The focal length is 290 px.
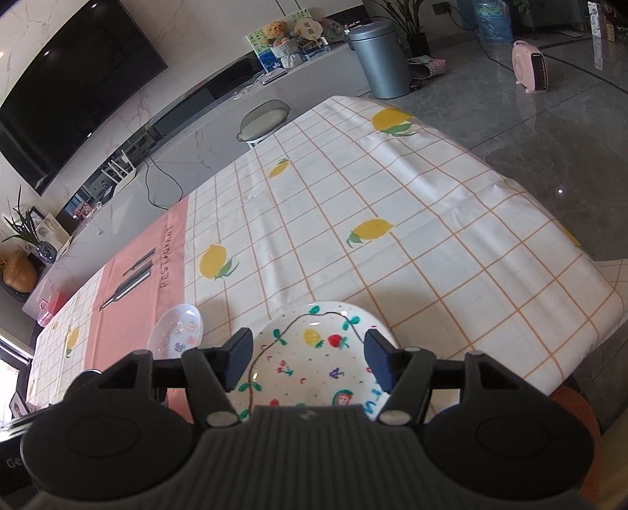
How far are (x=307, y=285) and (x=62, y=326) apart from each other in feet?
2.316

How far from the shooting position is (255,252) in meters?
0.363

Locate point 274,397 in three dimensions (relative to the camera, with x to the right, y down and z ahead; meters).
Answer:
(-0.030, 0.110, 0.229)

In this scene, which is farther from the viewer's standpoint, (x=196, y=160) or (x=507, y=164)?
(x=196, y=160)

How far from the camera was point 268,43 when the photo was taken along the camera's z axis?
124.8cm

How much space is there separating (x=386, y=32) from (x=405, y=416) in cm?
146.7

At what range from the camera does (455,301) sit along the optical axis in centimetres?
21.9

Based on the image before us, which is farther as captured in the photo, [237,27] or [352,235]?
[237,27]

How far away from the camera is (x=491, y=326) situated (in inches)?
7.58

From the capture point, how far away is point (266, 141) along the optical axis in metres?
0.569

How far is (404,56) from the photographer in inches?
43.71

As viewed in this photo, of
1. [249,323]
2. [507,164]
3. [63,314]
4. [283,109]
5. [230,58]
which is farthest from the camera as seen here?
[230,58]

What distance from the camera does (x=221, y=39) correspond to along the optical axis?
119.7 centimetres

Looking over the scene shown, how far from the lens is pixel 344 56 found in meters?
1.230

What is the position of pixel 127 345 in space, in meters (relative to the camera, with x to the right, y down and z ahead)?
(-0.274, 0.122, 0.372)

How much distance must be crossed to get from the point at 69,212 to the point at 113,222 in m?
0.541

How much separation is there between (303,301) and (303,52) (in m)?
1.525

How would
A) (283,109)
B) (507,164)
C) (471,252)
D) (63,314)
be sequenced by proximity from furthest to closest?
(283,109)
(507,164)
(63,314)
(471,252)

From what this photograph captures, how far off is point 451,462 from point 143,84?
5.705 feet

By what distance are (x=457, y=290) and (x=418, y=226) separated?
79mm

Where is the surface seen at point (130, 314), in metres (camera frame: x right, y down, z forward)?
(-0.293, 0.080, 0.415)

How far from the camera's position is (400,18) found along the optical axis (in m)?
1.169

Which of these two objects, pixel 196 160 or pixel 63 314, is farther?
pixel 196 160
